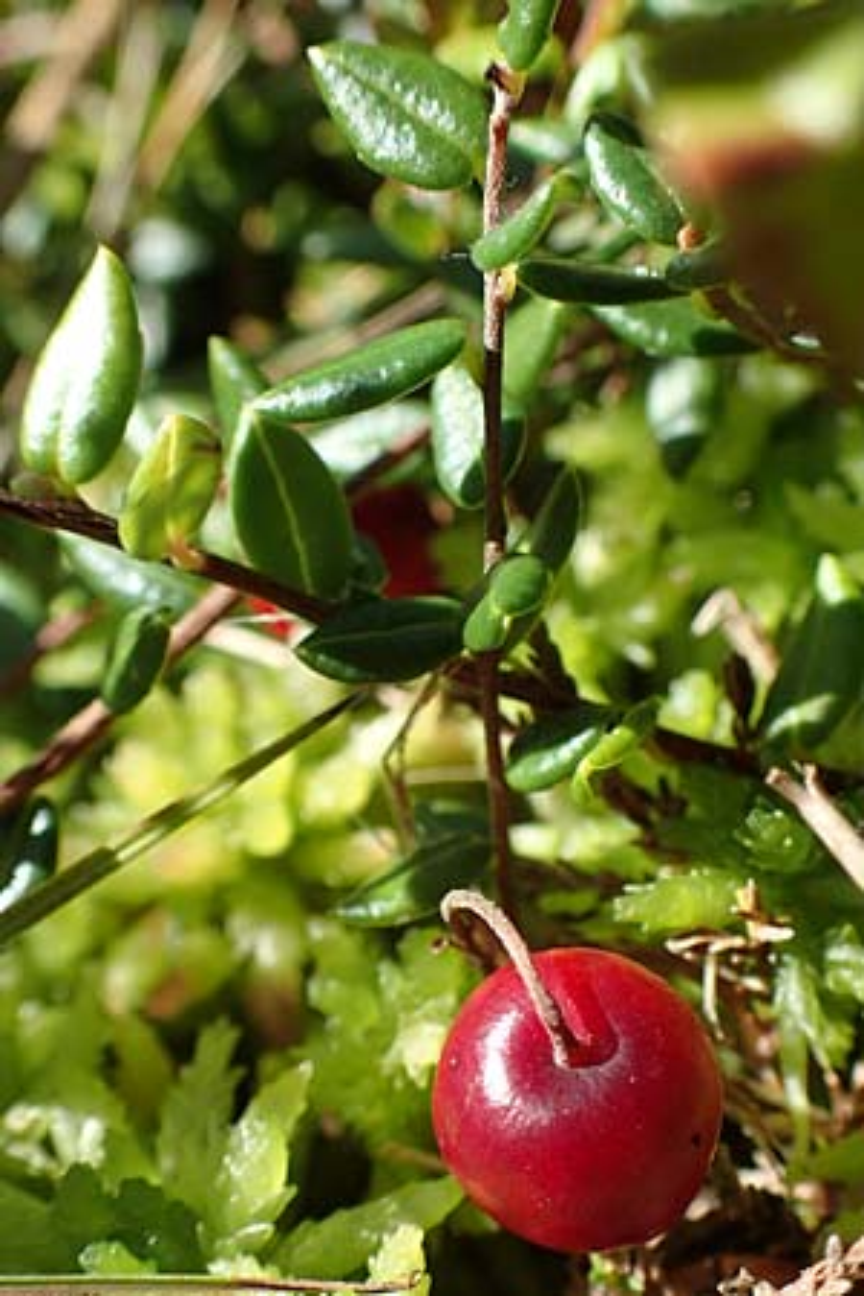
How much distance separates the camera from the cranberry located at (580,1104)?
10.4 centimeters
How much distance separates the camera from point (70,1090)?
13.2 centimeters
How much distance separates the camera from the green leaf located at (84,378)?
11.8 centimeters
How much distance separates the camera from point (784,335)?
12.0 centimeters
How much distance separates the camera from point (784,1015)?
12.0 centimeters
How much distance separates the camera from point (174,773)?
14.8 centimeters
